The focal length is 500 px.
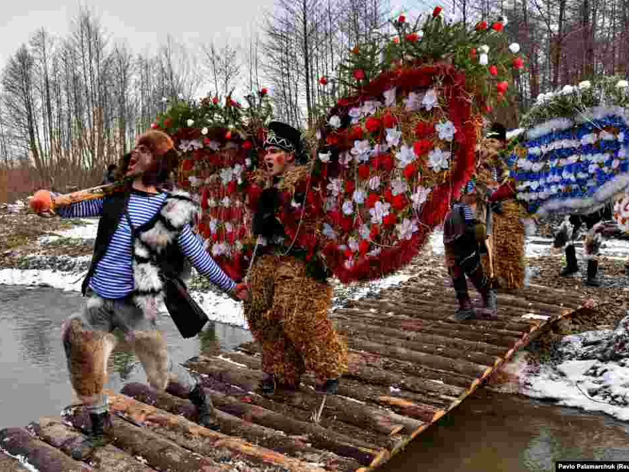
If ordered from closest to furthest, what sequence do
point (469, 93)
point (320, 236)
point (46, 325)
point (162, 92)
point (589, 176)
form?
point (469, 93) < point (320, 236) < point (589, 176) < point (46, 325) < point (162, 92)

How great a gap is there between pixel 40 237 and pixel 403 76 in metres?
14.3

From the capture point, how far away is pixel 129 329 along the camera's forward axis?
2908 mm

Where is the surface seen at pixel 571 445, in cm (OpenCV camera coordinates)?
(191, 155, 372)

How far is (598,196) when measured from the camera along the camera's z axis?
4401 mm

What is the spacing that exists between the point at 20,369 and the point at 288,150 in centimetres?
453

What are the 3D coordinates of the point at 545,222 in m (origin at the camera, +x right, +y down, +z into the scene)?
(5.35, -0.31, 11.60)

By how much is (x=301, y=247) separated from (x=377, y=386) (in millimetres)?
1476

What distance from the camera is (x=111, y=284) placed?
2815mm

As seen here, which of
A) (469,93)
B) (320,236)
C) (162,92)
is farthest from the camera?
(162,92)

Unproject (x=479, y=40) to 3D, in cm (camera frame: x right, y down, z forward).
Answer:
(88, -104, 266)

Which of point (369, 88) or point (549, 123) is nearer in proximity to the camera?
point (369, 88)

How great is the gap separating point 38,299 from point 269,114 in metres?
8.06

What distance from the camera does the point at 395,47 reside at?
9.24 feet

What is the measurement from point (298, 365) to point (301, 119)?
249cm

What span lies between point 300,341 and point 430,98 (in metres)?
1.74

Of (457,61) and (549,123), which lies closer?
(457,61)

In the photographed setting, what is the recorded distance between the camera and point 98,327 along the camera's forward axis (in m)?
2.90

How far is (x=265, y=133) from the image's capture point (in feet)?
12.1

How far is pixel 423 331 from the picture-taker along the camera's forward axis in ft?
17.4

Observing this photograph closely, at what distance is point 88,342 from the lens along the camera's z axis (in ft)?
9.37

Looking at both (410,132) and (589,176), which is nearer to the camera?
(410,132)

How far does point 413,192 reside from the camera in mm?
2804
